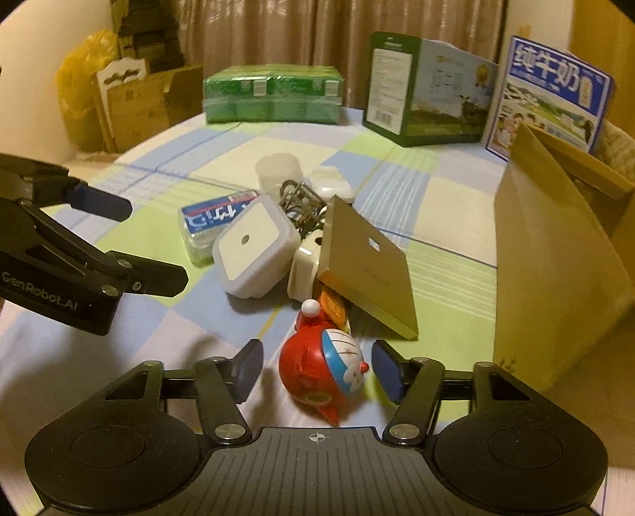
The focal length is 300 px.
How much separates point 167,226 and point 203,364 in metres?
0.232

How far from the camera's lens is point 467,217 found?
32.4cm

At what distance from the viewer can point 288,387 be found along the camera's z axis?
0.136 m

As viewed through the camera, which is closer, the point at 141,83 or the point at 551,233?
the point at 551,233

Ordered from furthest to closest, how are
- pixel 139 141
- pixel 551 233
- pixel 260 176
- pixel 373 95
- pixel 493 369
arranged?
pixel 139 141
pixel 373 95
pixel 260 176
pixel 551 233
pixel 493 369

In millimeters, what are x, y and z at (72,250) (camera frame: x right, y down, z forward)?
(-97, -10, 88)

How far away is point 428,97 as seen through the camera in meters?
0.413

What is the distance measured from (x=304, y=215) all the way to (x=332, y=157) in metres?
0.197

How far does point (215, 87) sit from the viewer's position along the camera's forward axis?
1.485ft

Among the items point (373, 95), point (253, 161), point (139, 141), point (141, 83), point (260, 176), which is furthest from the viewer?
point (139, 141)

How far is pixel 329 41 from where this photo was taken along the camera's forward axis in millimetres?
1086

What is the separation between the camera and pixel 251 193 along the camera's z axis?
0.273 metres

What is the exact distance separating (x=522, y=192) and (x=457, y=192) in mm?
149

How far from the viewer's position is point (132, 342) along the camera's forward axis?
179 mm

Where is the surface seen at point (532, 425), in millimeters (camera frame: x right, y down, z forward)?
(50, 35, 49)

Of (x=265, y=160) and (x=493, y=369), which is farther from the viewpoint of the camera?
(x=265, y=160)

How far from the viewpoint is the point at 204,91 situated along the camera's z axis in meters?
0.458

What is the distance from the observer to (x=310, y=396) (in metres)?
0.131

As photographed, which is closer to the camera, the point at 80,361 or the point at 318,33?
the point at 80,361

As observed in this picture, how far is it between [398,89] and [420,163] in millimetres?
139

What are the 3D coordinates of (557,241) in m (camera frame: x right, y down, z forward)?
(0.141, -0.020, 0.133)

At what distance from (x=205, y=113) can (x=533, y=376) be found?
61.8 cm

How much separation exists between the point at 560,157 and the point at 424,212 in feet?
0.699
